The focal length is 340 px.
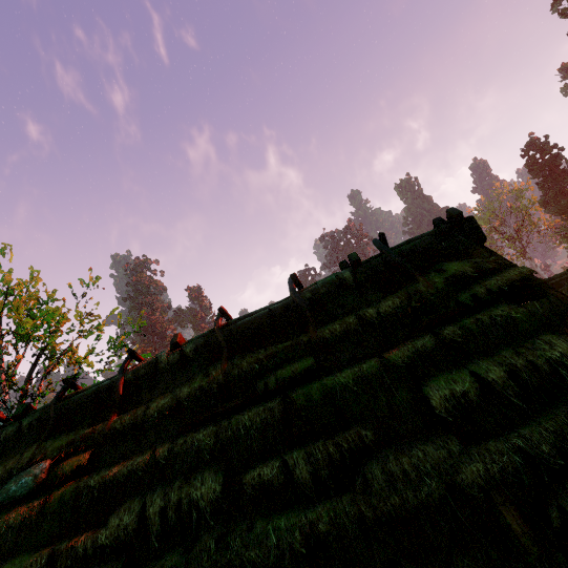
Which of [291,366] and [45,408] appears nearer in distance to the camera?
[291,366]

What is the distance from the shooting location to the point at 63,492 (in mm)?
5050

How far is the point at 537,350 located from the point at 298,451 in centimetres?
290

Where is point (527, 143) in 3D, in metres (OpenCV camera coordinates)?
(38.77, -22.33, 53.80)

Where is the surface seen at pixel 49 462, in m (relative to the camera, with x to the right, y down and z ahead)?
(-4.01, 3.06, 5.71)

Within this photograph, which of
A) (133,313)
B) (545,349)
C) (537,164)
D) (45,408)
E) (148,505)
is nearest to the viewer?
(545,349)

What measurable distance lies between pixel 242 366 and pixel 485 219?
227 feet

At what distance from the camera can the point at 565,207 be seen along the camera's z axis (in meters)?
48.2

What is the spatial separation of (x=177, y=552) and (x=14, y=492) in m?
3.74

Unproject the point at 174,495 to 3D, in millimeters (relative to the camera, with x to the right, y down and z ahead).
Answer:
(-1366, 2643, 4161)

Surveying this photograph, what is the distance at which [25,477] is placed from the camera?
5.59 m

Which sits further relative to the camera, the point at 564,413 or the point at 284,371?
the point at 284,371

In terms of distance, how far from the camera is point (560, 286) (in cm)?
2516

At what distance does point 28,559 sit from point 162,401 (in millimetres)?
2465

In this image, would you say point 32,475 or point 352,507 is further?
point 32,475

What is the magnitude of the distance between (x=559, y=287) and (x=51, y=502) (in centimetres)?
3159

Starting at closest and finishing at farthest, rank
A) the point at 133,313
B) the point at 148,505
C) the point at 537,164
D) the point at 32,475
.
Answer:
1. the point at 148,505
2. the point at 32,475
3. the point at 537,164
4. the point at 133,313

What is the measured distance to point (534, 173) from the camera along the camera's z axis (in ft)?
179

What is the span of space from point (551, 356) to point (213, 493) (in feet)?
13.4

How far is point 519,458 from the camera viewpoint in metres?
2.99

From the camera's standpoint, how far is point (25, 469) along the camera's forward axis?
5.98 meters

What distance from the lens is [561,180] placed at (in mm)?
50753

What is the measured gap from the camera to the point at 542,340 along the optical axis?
3.74 metres
